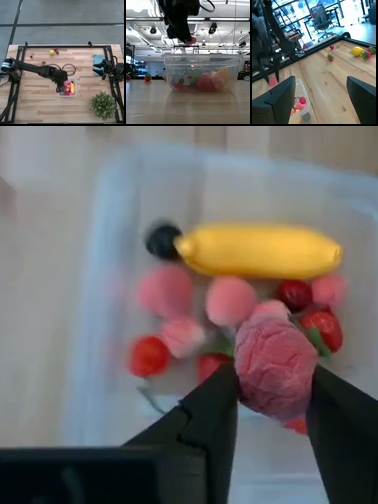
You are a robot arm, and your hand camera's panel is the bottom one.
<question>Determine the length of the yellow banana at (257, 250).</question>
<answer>101 mm</answer>
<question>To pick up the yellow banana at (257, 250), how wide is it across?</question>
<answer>31 mm</answer>
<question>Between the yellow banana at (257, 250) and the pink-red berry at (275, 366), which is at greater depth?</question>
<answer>the yellow banana</answer>
